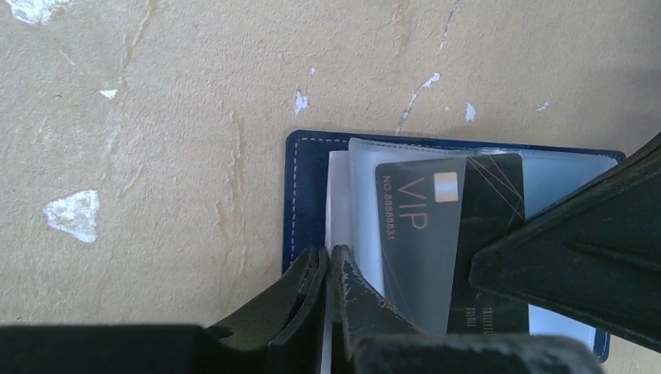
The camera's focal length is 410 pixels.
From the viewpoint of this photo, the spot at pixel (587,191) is 12.8 centimeters away.
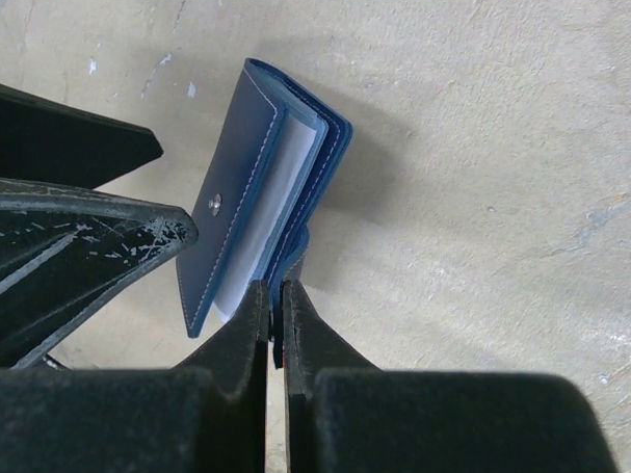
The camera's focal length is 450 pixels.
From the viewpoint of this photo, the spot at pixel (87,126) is 18.4 centimeters away.
